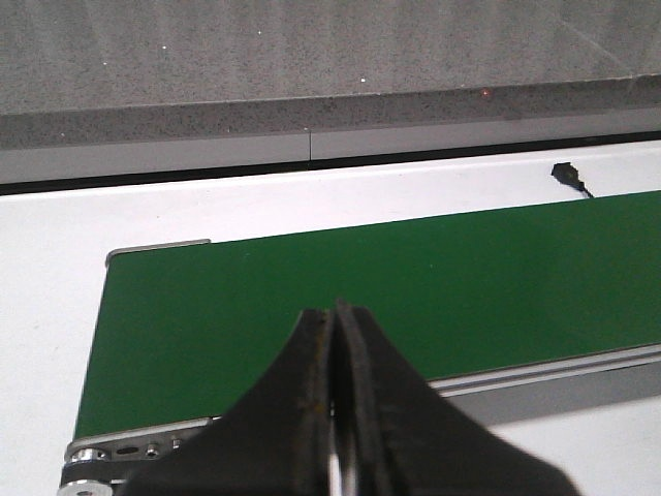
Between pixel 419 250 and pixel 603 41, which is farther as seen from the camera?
pixel 603 41

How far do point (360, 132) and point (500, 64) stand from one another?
18.4 cm

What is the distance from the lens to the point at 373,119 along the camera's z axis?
1.864 ft

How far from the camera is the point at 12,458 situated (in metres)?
0.345

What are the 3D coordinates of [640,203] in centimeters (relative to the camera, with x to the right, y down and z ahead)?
(27.0, -1.9, 44.6)

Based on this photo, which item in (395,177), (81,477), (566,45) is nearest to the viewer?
(81,477)

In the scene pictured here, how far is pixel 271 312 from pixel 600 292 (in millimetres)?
239

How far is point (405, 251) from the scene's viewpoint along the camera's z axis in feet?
1.321

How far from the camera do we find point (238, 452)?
0.062 meters

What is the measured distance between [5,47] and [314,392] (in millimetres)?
619

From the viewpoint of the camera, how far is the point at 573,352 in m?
0.332

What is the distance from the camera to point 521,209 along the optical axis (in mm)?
442

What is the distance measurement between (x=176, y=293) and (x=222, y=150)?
0.248 meters

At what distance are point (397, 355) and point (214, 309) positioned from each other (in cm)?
28.3

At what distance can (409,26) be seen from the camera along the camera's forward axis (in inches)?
23.73

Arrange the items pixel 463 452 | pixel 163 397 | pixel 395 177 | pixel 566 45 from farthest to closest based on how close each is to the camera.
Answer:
1. pixel 566 45
2. pixel 395 177
3. pixel 163 397
4. pixel 463 452

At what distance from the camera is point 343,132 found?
582 mm

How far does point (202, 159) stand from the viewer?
581mm

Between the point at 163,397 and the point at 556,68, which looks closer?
the point at 163,397

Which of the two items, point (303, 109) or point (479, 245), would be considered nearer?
point (479, 245)

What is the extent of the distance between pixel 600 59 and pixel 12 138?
2.189 ft

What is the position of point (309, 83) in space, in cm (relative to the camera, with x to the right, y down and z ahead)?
(-2.4, -15.7, 56.1)

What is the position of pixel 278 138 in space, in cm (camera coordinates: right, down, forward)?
(-6.0, -9.8, 57.6)
